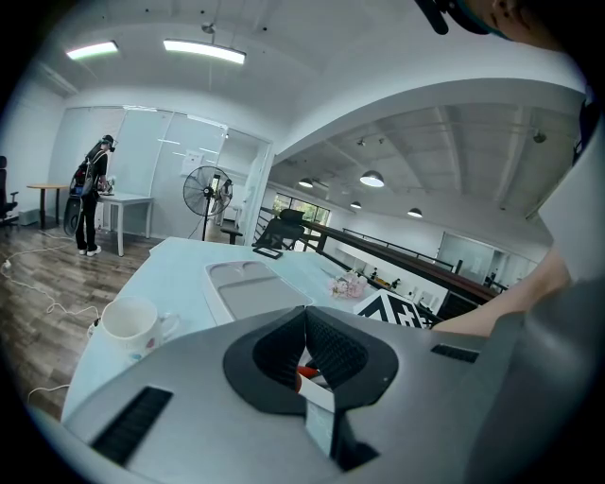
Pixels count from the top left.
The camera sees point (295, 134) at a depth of 235.7 cm.
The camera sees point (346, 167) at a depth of 517.8 cm.
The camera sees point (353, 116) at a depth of 119.7 cm.
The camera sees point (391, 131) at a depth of 268.6 cm.
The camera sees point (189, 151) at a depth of 209.0 cm.
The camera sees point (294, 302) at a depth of 33.4 cm.
